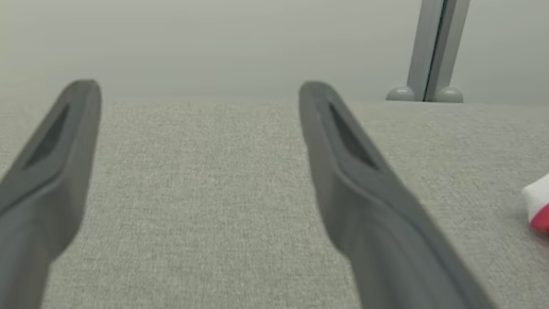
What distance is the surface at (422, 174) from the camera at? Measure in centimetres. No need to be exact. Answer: 37 cm
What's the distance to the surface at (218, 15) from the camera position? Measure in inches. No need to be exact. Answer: 28 in
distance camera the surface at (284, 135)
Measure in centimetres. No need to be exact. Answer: 41 cm
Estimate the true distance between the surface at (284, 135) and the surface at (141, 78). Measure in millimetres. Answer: 412 mm
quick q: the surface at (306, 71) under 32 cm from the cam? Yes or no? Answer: No
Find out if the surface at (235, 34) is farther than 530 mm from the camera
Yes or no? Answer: Yes
